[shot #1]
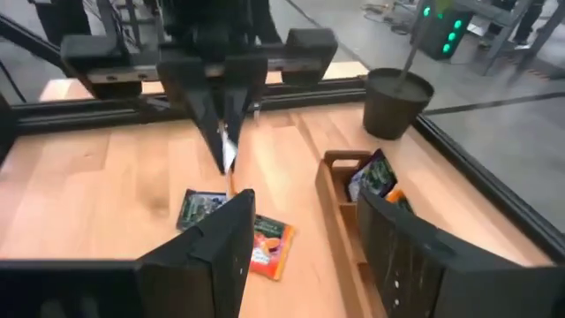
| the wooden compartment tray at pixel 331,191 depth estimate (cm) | 37.7 |
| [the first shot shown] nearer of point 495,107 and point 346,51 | point 495,107 |
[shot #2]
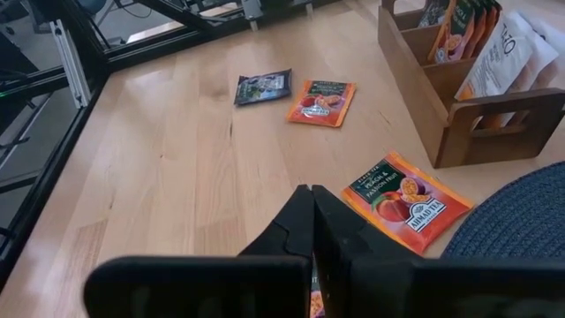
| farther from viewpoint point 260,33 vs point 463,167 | point 260,33 |
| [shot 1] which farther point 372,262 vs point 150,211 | point 150,211 |
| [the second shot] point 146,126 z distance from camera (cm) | 39.1 |
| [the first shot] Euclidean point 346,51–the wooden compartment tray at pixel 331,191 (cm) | 254.7 |
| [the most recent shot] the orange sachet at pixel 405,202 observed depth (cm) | 22.3 |
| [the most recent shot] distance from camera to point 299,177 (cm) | 26.8 |
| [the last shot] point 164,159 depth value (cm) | 33.2 |
